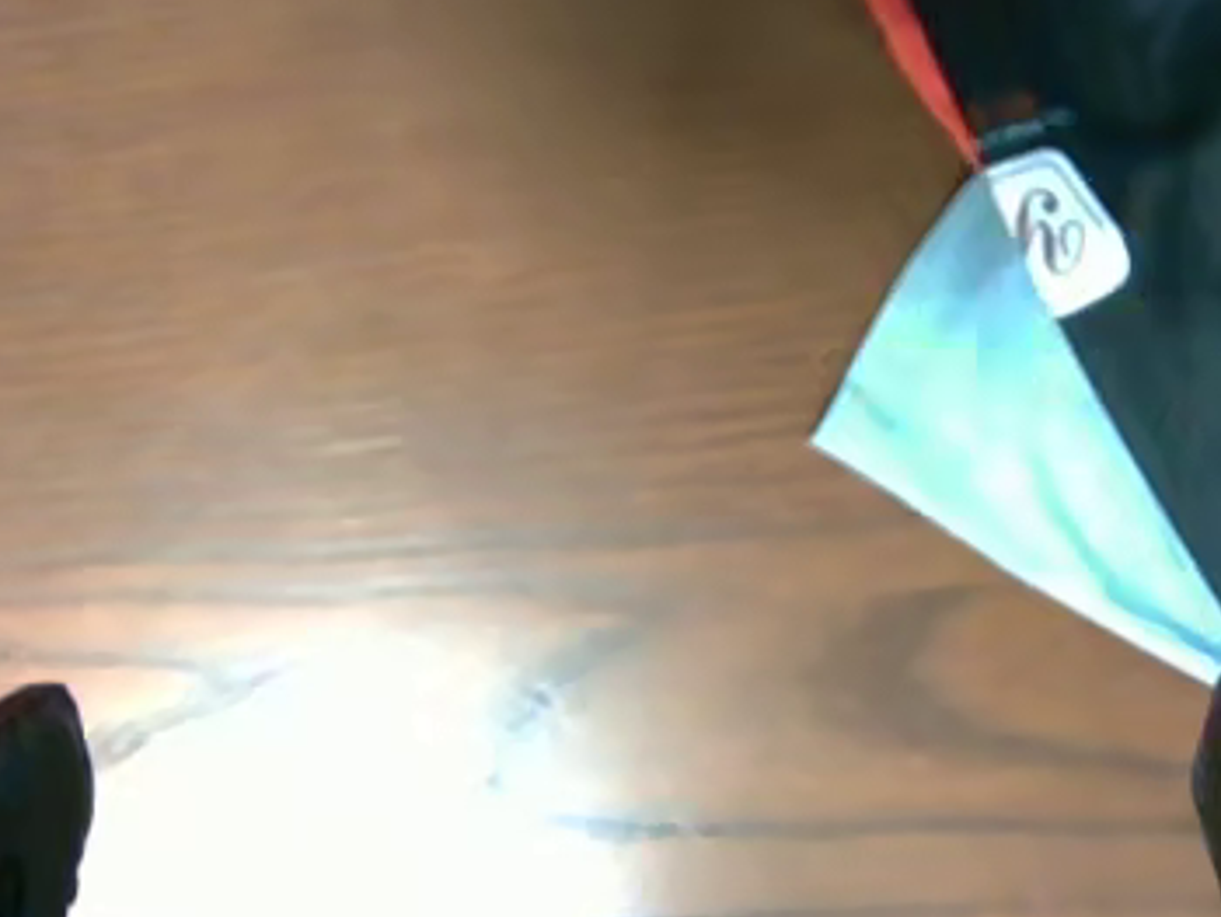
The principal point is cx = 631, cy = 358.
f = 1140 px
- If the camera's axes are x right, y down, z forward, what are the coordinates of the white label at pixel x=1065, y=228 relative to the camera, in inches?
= [3.8, -1.1, 9.9]
